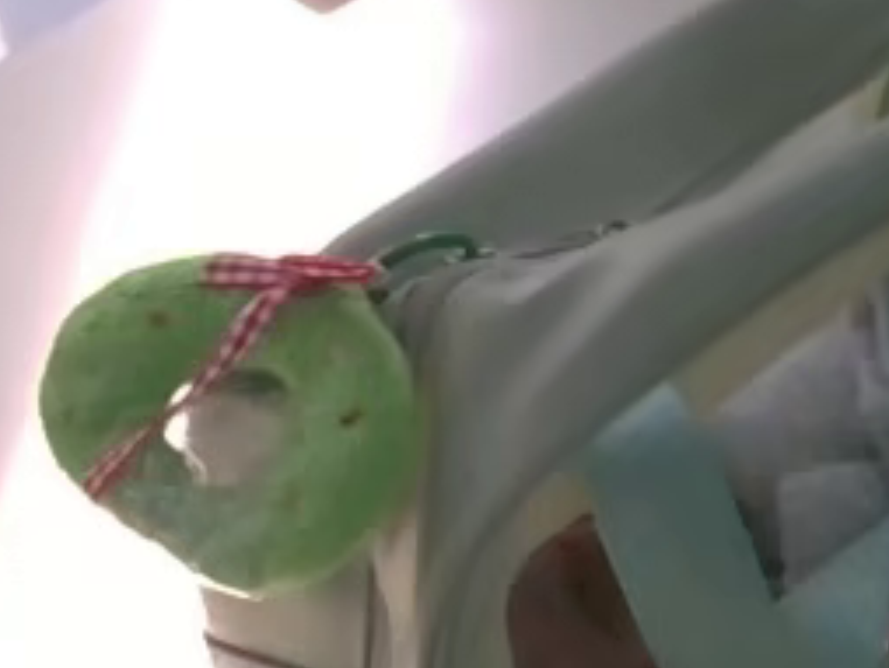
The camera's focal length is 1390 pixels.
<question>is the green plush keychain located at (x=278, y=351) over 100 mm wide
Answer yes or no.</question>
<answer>no</answer>
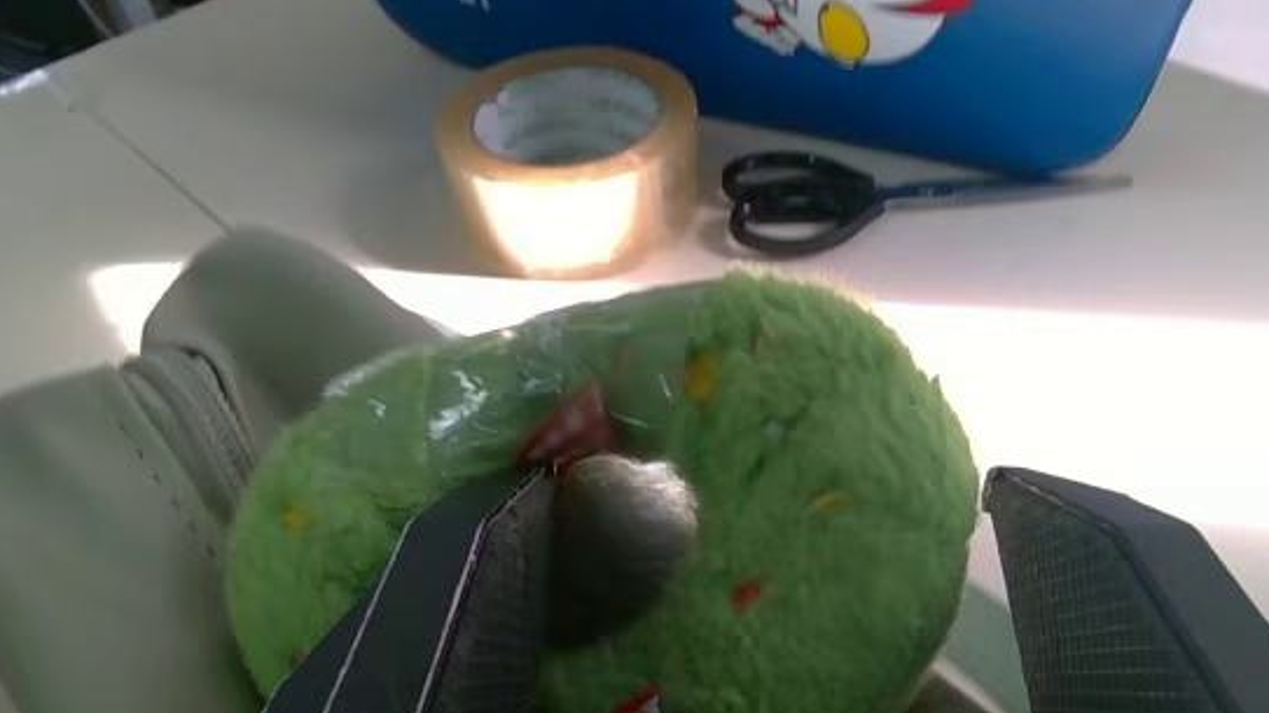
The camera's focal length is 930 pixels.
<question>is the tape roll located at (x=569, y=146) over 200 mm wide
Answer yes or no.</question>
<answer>no</answer>
